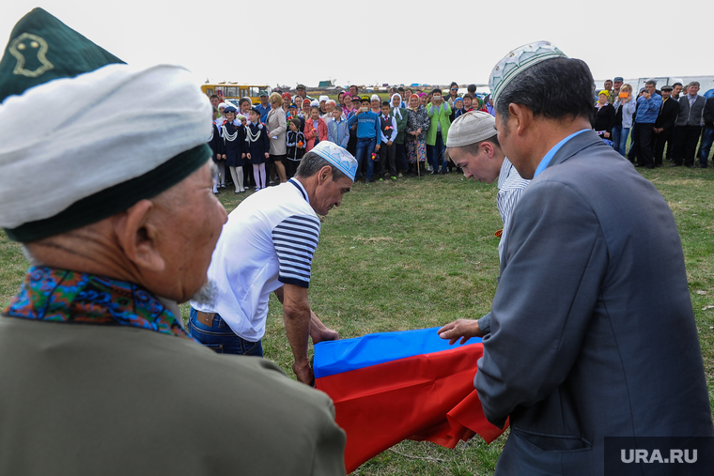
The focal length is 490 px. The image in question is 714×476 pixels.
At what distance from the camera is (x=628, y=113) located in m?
15.0

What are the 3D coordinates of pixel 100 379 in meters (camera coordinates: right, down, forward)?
(-0.40, 0.22, 0.76)

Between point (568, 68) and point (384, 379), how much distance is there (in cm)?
173

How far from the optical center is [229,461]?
29.5 inches

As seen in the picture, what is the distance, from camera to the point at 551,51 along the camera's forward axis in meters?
1.77

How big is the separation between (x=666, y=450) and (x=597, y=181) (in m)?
0.81

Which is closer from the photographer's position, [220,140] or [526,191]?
[526,191]

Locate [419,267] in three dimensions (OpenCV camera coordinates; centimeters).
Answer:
(92, 43, 712)

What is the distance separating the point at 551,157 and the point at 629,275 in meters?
0.48

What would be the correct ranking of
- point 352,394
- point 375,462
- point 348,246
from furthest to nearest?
point 348,246 > point 375,462 > point 352,394

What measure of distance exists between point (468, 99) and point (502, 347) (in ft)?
48.2

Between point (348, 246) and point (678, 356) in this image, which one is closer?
point (678, 356)

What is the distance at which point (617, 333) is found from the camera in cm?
139

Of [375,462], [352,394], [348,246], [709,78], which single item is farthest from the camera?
[709,78]

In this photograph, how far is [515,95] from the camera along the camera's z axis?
5.64ft

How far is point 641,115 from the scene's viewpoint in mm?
14742

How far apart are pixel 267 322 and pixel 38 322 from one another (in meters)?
4.69

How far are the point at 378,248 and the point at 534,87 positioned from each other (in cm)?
650

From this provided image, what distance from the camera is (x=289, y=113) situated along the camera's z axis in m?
13.6

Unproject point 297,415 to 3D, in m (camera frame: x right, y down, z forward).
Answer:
(-0.10, 0.29, 0.79)

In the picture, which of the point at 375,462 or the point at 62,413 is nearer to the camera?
the point at 62,413

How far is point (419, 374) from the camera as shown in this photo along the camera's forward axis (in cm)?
258

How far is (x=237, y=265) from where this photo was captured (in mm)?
2492
